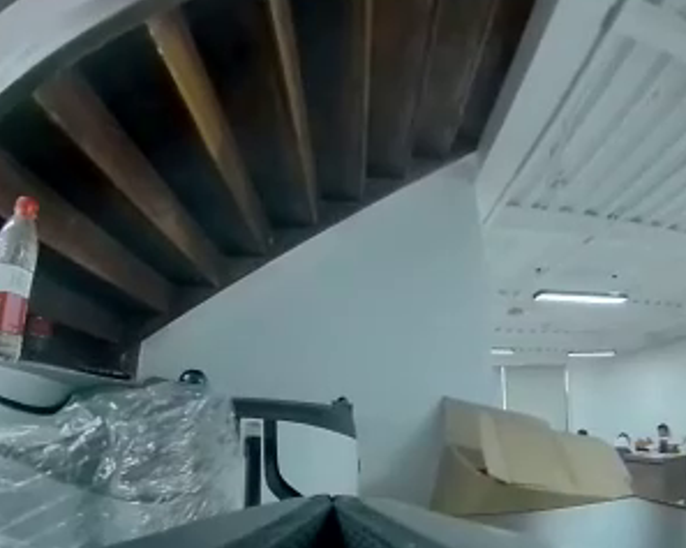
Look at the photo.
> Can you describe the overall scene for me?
The view looks up from a low angle in an indoor space, with the dark underside of a staircase overhead and a white wall below it. A bottle with a red cap, crinkled clear plastic and a cardboard box are in the nearer part of the scene. On the right, a bright room with ceiling lights stretches into the background.
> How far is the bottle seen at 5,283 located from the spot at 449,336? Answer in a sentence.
A straight line from the bottle seen at 5,283 to the spot at 449,336 would be 5.1 ft long.
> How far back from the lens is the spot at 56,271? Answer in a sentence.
The z-distance from the camera to the spot at 56,271 is 3.3 ft.
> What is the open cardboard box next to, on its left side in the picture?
A white wall
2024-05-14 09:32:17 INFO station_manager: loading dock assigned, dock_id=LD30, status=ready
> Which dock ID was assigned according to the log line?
The assigned dock ID is LD30.
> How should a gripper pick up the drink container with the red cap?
Grip it gently around the middle, keeping it upright
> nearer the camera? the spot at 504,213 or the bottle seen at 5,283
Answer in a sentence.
Between the spot at 504,213 and the bottle seen at 5,283, the one more in the foreground is the bottle seen at 5,283.
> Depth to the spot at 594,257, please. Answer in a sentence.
The spot at 594,257 appears at a camera distance of 9.5 ft.
